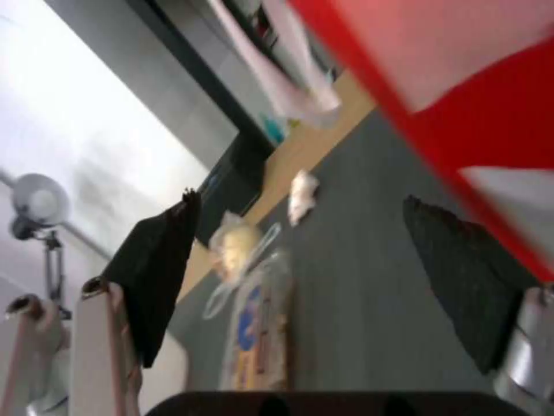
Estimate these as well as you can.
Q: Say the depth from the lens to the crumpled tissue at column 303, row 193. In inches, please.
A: 17.0 in
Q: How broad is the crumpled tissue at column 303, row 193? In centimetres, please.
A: 4.4 cm
